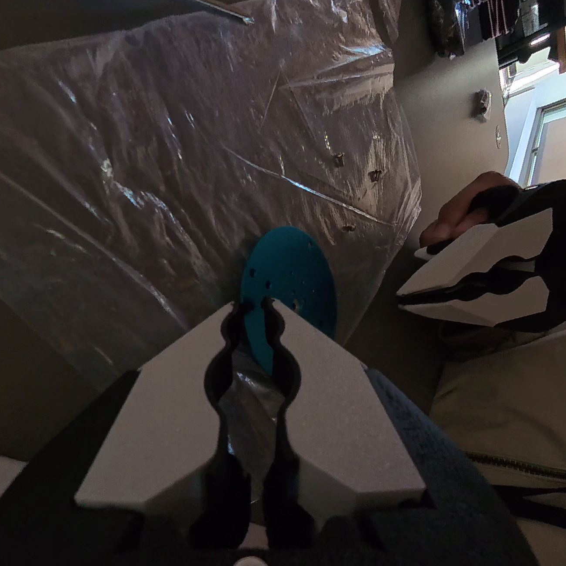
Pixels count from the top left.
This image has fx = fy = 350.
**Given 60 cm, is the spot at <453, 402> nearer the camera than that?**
yes

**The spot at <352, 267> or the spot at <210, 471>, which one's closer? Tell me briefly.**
Going with the spot at <210, 471>.

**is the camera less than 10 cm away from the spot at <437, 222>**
no

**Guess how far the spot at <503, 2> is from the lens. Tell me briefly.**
The depth is 53.5 cm.

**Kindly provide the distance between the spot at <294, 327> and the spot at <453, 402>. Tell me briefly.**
Somewhere around 28.7 cm.

